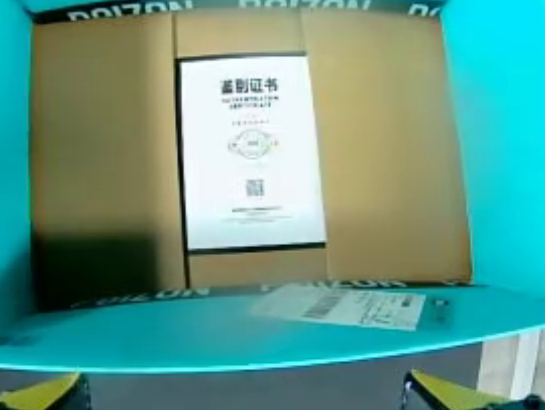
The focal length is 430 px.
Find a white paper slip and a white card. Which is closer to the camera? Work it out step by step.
White paper slip: at (321, 305), depth ≈ 26.7 cm
White card: at (251, 156), depth ≈ 34.8 cm
Compare the depths: 26.7 < 34.8
Closer to the camera: white paper slip
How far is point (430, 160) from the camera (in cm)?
34.6
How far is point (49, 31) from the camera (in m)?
0.34
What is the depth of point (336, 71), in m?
0.34
